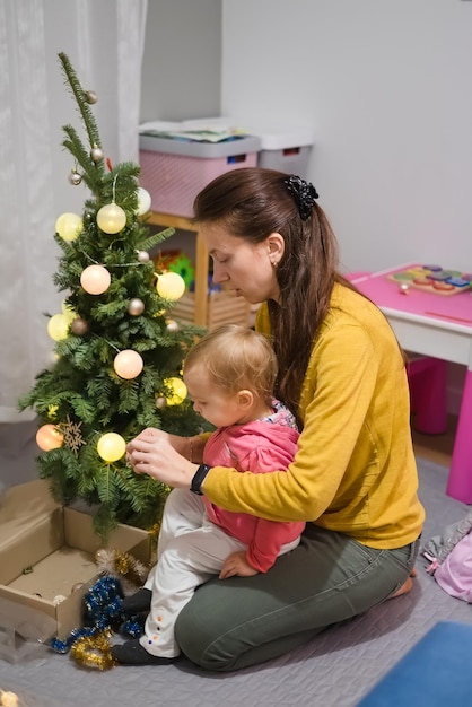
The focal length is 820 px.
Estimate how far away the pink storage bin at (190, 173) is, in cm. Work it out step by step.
Endpoints: (139, 163), (257, 163)
Actual size ≈ 35.1 cm
Apparent size = 257 - 139 = 118 px
Distance = focal length × actual size / apparent size = 820 × 35.1 / 118 = 243.9 cm
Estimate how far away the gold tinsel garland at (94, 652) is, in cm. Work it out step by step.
Endpoints: (69, 653), (111, 653)
Actual size ≈ 7.4 cm
Apparent size = 111 - 69 = 42 px
Distance = focal length × actual size / apparent size = 820 × 7.4 / 42 = 144.5 cm
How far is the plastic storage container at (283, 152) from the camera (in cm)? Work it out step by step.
Endpoints: (253, 133), (311, 133)
Actual size ≈ 18.7 cm
Apparent size = 311 - 253 = 58 px
Distance = focal length × actual size / apparent size = 820 × 18.7 / 58 = 264.4 cm
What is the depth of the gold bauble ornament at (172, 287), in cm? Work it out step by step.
Endpoints: (170, 272), (170, 302)
Actual size ≈ 5.9 cm
Apparent size = 302 - 272 = 30 px
Distance = focal length × actual size / apparent size = 820 × 5.9 / 30 = 161.3 cm
